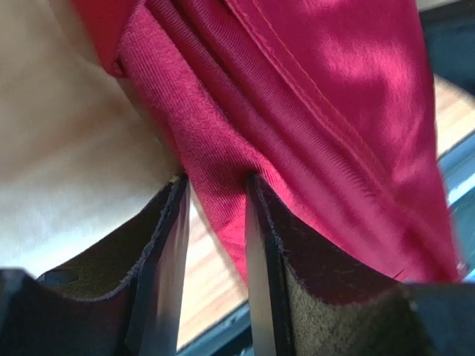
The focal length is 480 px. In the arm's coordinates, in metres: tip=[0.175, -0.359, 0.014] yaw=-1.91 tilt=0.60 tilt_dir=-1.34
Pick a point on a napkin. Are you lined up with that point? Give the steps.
Napkin: pixel (294, 0)
Going straight down, the gripper lands at: (215, 185)
Gap right in the picture ≈ 0.024 m
Gap up in the picture ≈ 0.055 m
Picture right, in the arm's axes = (cos(yaw), sin(yaw)) = (cos(-1.91), sin(-1.91)) = (-0.333, -0.943)
Picture up, in the arm's axes = (-sin(yaw), cos(yaw)) = (0.943, -0.333)
Move = gap right × picture right + gap up × picture up = 0.024 × (-0.333, -0.943) + 0.055 × (0.943, -0.333) = (0.044, -0.041) m
New position = tip + move = (0.175, -0.359) + (0.044, -0.041) = (0.219, -0.400) m
Distance to move = √(0.044² + (-0.041)²) = 0.060 m
Lined up (within 0.02 m)? 0.060 ≥ 0.02, so no
